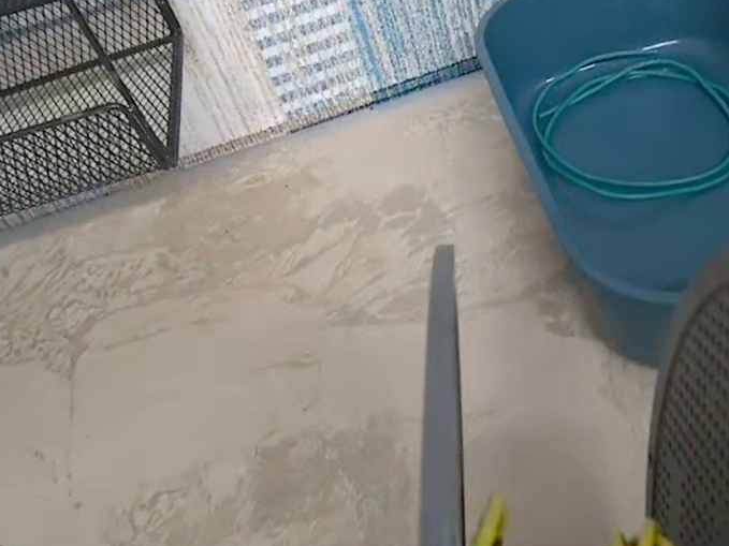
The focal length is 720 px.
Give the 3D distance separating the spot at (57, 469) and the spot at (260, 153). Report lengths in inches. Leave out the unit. 8.8
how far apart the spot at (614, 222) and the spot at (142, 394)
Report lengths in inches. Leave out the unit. 10.4
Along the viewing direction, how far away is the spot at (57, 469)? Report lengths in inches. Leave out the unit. 15.3
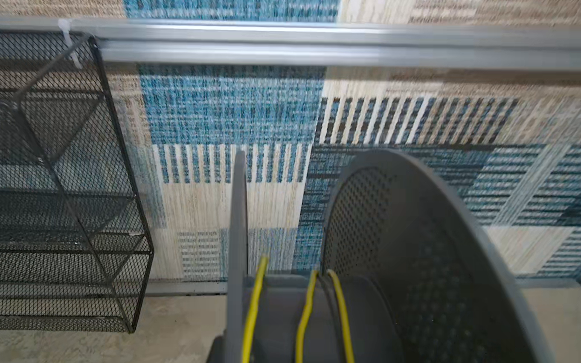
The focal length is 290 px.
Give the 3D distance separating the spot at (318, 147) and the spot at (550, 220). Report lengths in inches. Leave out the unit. 16.7
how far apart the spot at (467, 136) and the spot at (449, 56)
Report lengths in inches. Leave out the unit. 6.6
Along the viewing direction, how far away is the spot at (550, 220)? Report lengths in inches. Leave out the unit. 21.8
